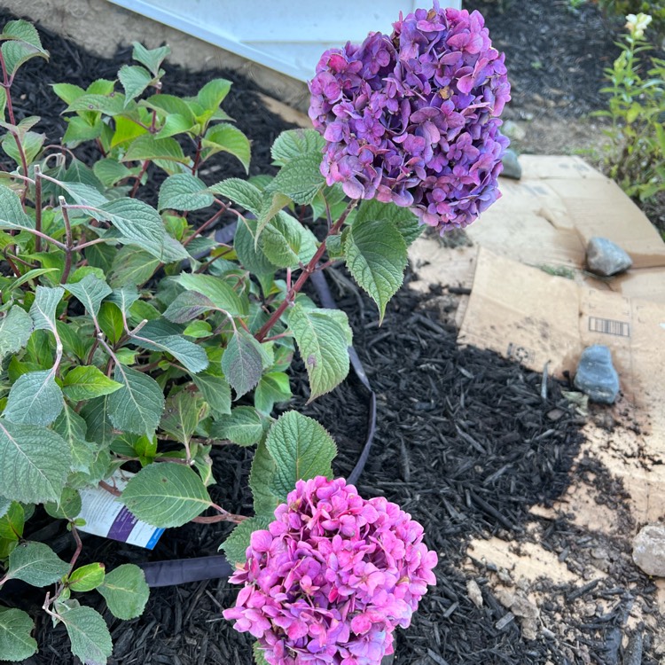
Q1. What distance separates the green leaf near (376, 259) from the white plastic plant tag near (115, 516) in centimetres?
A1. 40 centimetres

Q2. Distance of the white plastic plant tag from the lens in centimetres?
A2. 108 centimetres

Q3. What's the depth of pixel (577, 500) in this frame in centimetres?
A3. 129 centimetres

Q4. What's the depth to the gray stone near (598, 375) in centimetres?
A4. 141 centimetres

